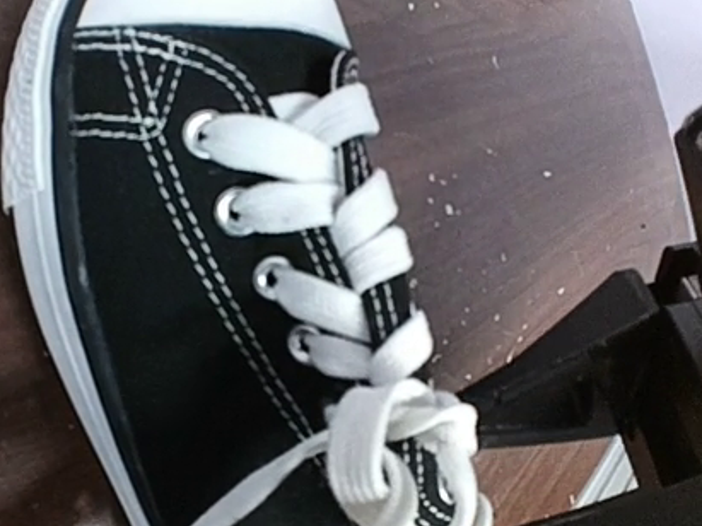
* **the spot at (547,468) depth (from camera):** 0.276 m
* **the shoe at (178,379) depth (from camera):** 0.110 m
* **the spot at (513,525)/the spot at (205,494) farther from lens:** The spot at (513,525)
